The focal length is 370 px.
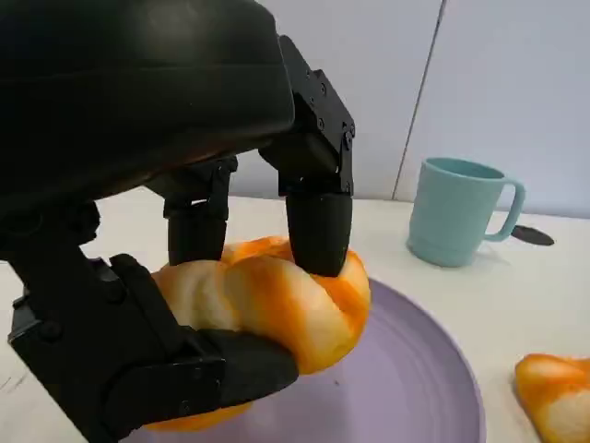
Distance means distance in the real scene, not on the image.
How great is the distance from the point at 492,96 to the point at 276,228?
32.7cm

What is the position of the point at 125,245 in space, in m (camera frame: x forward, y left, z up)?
(0.342, 0.164, -0.022)

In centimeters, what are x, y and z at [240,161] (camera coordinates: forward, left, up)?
(50.0, 8.2, 8.5)

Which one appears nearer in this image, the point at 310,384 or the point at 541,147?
the point at 310,384

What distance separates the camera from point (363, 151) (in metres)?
0.499

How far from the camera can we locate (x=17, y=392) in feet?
0.636

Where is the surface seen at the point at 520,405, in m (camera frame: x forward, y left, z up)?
(0.227, -0.139, -0.116)

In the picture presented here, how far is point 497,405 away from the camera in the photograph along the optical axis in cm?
22.5

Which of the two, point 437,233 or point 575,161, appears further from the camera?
point 575,161

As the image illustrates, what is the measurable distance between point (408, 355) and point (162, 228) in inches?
10.69

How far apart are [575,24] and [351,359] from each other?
1.541 feet

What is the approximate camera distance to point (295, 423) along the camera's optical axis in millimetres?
195

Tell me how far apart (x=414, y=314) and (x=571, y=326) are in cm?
16.5

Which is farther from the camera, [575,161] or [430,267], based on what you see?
[575,161]

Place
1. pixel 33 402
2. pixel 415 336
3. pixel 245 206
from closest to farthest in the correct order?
pixel 33 402, pixel 415 336, pixel 245 206

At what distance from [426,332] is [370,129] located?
0.310 metres

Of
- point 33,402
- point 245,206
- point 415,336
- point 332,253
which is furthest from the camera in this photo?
point 245,206

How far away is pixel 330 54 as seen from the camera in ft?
1.415

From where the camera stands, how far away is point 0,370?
0.205m

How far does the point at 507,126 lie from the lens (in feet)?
1.598

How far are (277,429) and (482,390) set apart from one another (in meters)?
0.138

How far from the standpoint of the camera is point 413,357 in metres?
0.237

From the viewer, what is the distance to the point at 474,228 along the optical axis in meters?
0.354
